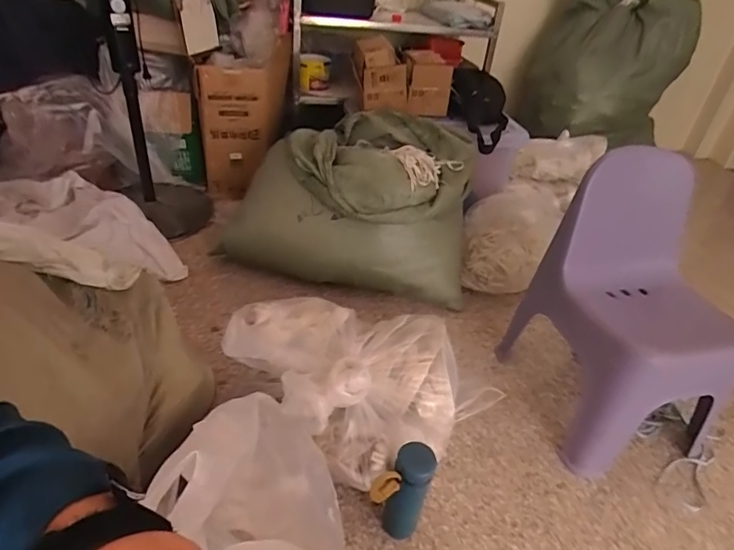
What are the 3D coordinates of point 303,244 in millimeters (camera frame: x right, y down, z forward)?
(-173, -84, 1335)

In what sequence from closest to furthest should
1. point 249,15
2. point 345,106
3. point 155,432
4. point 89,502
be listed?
point 89,502
point 155,432
point 249,15
point 345,106

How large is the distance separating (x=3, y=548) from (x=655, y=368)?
0.957 metres

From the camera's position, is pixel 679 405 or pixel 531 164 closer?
pixel 679 405

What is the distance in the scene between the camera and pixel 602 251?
1.036 meters

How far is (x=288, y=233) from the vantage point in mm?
1343

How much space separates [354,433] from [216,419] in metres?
0.239

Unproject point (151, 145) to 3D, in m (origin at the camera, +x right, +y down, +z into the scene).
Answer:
(-0.735, -0.441, 1.661)

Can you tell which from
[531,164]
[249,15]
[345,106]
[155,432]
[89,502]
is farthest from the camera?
[531,164]

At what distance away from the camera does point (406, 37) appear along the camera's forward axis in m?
1.559

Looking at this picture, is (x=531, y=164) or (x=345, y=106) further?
(x=531, y=164)

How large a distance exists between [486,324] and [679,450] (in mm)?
518

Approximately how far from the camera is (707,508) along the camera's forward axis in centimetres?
98.5

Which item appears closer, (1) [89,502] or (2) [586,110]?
(1) [89,502]

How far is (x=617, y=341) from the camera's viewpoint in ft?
3.052

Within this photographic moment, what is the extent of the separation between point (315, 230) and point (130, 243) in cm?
56.1

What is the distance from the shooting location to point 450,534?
0.901 metres

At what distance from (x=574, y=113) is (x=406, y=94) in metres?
0.715

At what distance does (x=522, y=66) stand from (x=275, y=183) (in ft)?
3.991

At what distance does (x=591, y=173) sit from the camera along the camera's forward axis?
0.972 metres

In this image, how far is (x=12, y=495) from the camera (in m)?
0.244

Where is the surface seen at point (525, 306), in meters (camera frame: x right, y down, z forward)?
(0.368, 0.074, 1.130)

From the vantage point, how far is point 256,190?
4.614 ft
